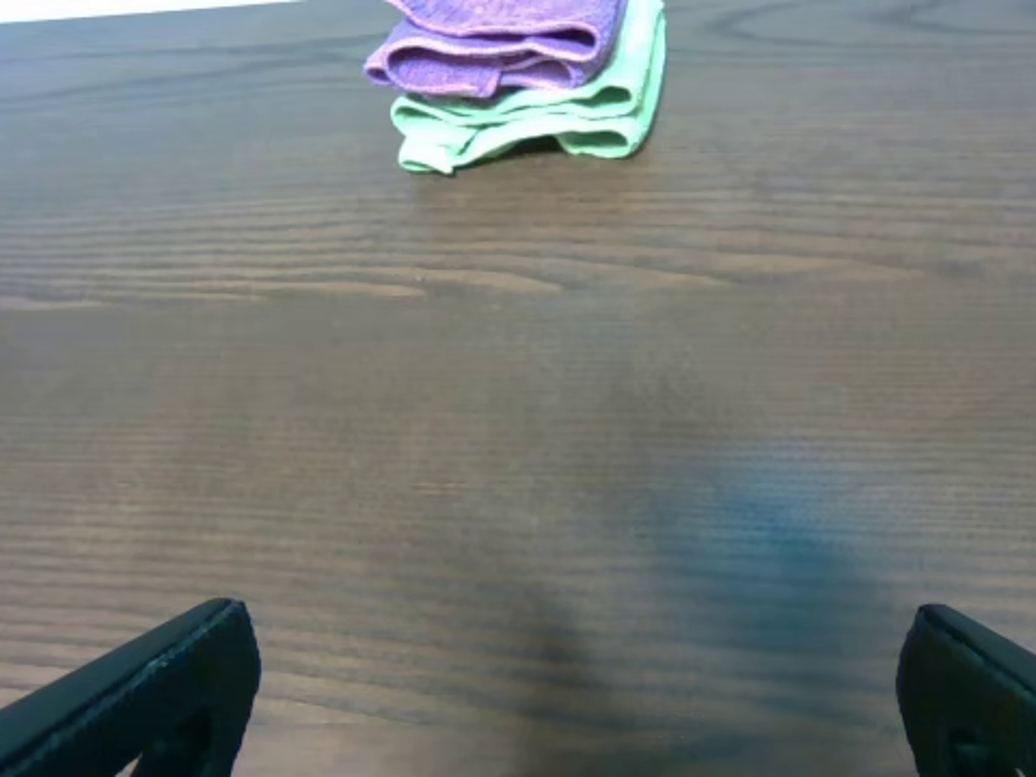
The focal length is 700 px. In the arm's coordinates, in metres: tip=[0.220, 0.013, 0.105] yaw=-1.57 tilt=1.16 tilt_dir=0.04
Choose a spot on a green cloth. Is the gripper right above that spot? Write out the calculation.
Green cloth: at (462, 130)
Where the gripper would land: below the image
Gap right in the image ~ -0.066 m
Gap up in the image ~ 0.304 m
Image right, in the arm's axes = (cos(yaw), sin(yaw)) = (cos(-1.57), sin(-1.57)) = (0.001, -1.000)
Image up, in the arm's axes = (-sin(yaw), cos(yaw)) = (1.000, 0.001)
Move = gap right * image right + gap up * image up = -0.066 * (0.001, -1.000) + 0.304 * (1.000, 0.001) = (0.304, 0.066) m
Goal = tip + move = (0.220, 0.013) + (0.304, 0.066) = (0.524, 0.079) m
Length of the move = sqrt(0.304**2 + 0.066**2) = 0.311 m
Lined up (within 0.02 m)? 0.311 >= 0.02, so no
